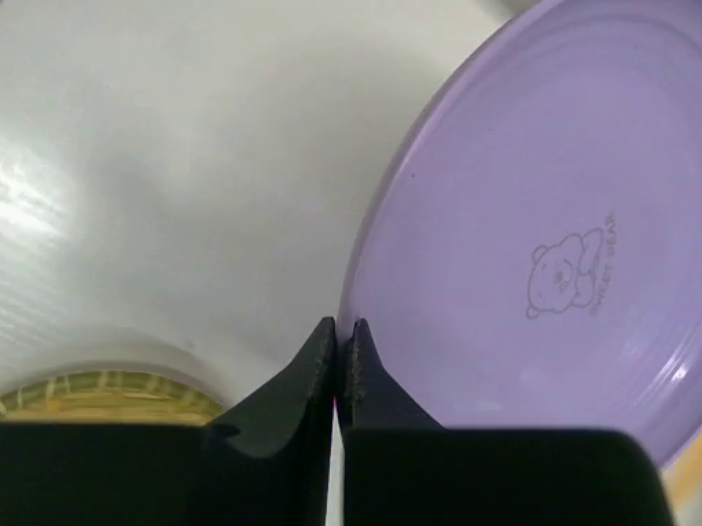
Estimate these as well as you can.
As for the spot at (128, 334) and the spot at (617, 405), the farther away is the spot at (128, 334).
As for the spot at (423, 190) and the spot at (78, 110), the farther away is the spot at (78, 110).
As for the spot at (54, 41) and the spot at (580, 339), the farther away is the spot at (54, 41).
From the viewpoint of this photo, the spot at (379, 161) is 0.31 meters away.
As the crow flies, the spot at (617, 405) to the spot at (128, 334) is 0.23 meters.
